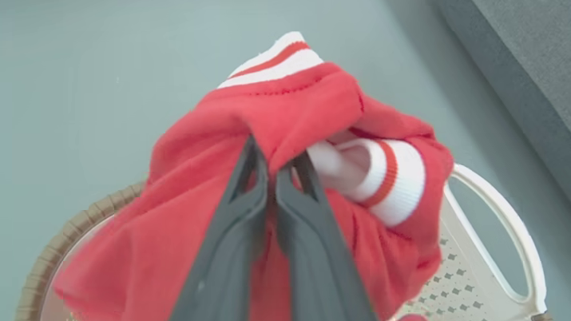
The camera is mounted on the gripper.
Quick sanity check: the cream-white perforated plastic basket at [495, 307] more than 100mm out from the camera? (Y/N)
Y

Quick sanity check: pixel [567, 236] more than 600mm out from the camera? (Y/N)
N

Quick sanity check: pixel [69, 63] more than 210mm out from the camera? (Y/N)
Y

